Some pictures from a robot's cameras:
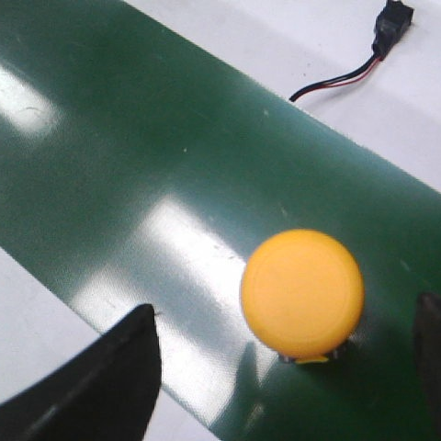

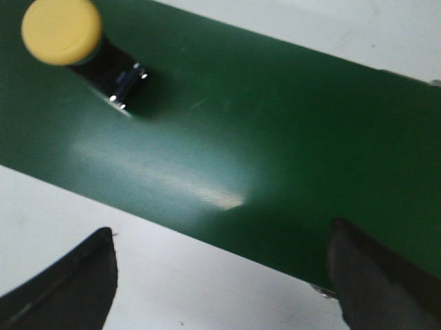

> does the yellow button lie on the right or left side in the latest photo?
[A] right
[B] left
B
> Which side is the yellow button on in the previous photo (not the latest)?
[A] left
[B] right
B
